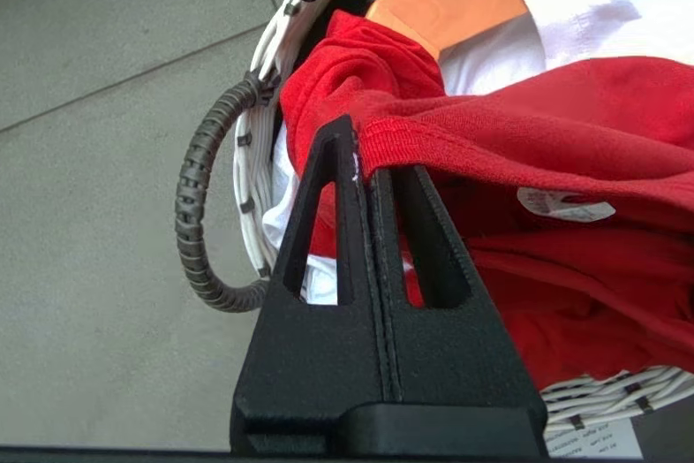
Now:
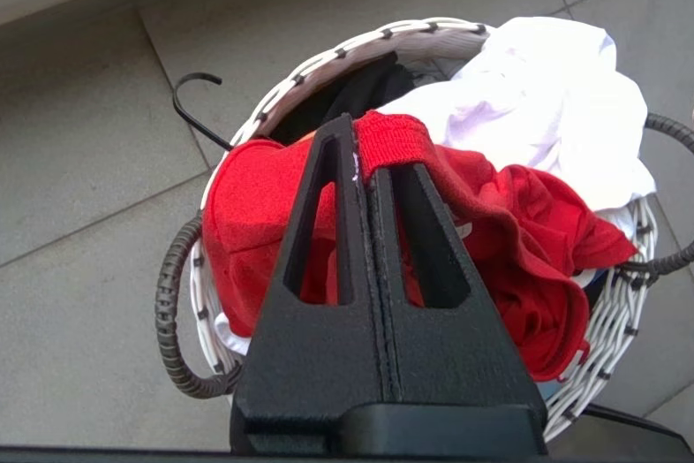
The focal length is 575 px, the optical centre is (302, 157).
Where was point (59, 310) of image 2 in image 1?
[110, 164]
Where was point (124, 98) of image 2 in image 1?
out of view
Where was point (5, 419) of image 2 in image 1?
[59, 267]
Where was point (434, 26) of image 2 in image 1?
out of view
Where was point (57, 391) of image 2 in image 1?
[110, 246]
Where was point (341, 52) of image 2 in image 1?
out of view
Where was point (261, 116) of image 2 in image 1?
out of view
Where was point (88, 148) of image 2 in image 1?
out of view
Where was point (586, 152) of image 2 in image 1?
out of view
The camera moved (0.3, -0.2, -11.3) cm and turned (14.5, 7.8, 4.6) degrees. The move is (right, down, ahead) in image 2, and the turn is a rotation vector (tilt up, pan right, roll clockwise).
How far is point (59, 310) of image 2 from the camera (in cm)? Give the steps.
Same point in image 1: (110, 164)
Lens distortion: small
Corrected for the turn = (110, 164) rotated by (-14.5, -7.8, -4.6) degrees = (15, 339)
Disparity in x = 15 - 59 = -44 px
Pixels from centre = 15 - 302 = -287 px
Depth = (focal length × move right - pixels from centre × move ahead) / disparity = (575 × 0.3 - (-287) × (-11.3)) / (-44) = (172.5 - 3243.1) / (-44) = -3070.6 / (-44) = 69.8 cm
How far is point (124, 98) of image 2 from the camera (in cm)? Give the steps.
Same point in image 1: out of view, so can't triangulate
Depth ≈ 74.8 cm
